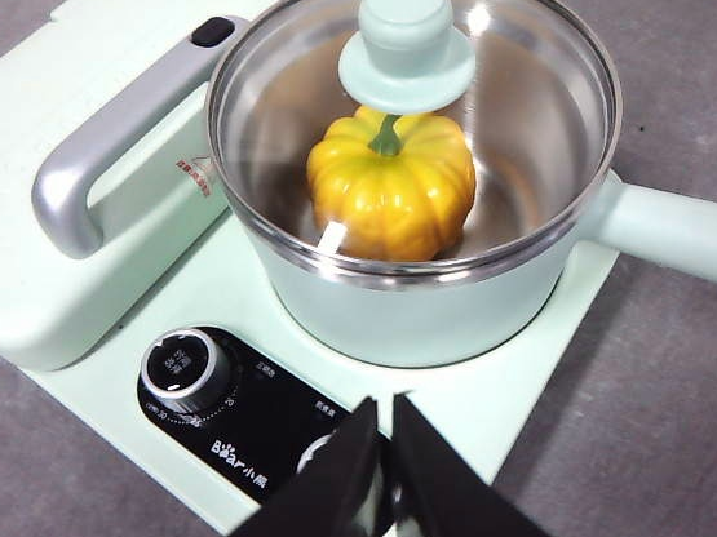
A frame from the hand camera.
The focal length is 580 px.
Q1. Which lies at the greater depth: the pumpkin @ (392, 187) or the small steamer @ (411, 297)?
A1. The pumpkin, I'd say.

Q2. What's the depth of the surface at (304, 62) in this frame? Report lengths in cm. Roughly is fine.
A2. Roughly 27 cm from the viewpoint.

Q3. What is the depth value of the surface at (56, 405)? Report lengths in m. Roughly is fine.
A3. Somewhere near 0.33 m.

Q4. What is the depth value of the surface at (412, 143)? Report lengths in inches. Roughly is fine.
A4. Somewhere near 10 in.

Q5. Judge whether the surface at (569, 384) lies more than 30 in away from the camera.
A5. Nope.

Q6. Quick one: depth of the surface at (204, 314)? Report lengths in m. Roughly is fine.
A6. Close to 0.29 m.

